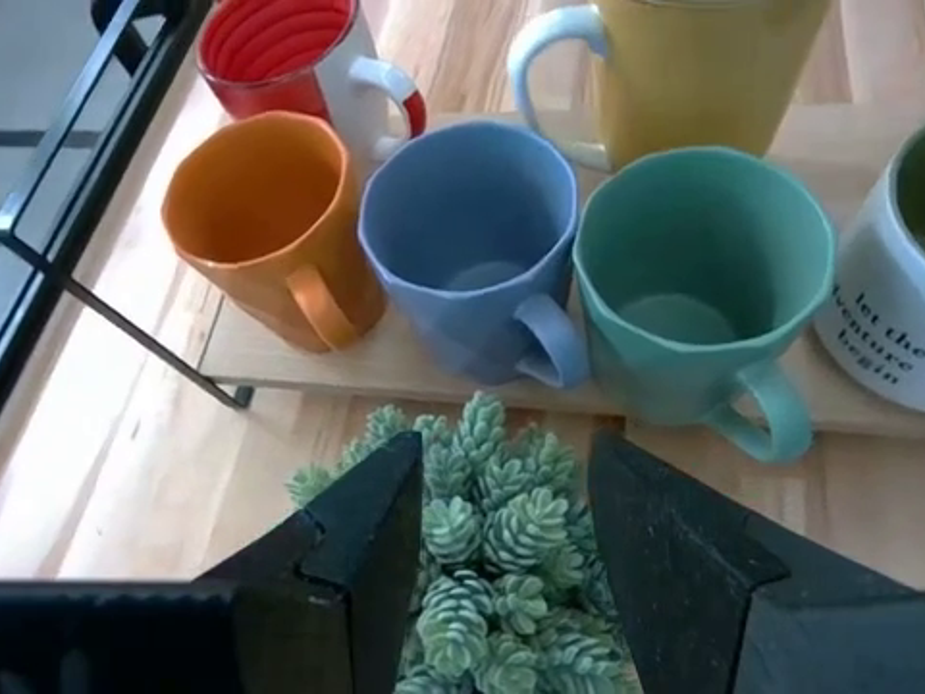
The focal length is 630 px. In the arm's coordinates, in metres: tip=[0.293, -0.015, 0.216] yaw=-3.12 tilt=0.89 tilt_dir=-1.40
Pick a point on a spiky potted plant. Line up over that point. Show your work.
Spiky potted plant: at (492, 550)
Spot straight below the gripper: (552, 577)
Error right in the image ≈ -0.018 m
Error up in the image ≈ 0.006 m
Image right, in the arm's axes = (cos(yaw), sin(yaw)) = (cos(-3.12), sin(-3.12)) = (-1.000, -0.022)
Image up, in the arm's axes = (-sin(yaw), cos(yaw)) = (0.022, -1.000)
Move = error right × image right + error up × image up = -0.018 × (-1.000, -0.022) + 0.006 × (0.022, -1.000) = (0.018, -0.006) m
Goal = tip + move = (0.293, -0.015) + (0.018, -0.006) = (0.311, -0.021) m
Distance to move = √(0.018² + (-0.006)²) = 0.019 m
Lined up before the move (within 0.02 m)? 0.019 < 0.02, so yes
